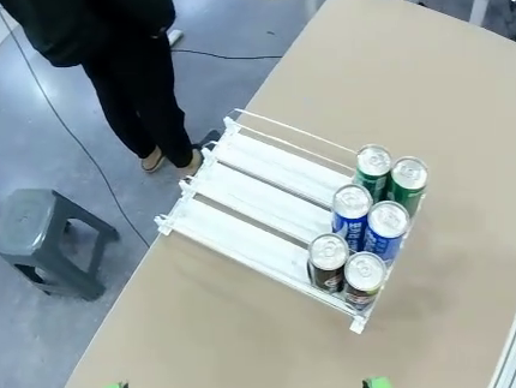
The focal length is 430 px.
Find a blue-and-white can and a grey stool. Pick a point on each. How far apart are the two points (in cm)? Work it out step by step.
Blue-and-white can: at (351, 203), depth: about 54.7 cm
Grey stool: at (36, 215), depth: about 140.1 cm
Offset across the image: about 88.6 cm
Depth offset = 140.1 - 54.7 = 85.4 cm
Distance = sqrt(offset across the image^2 + depth offset^2) = sqrt(88.6^2 + 85.4^2) = 123.1 cm
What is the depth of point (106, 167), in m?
1.97
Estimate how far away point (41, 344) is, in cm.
167.4
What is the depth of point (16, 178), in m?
2.05
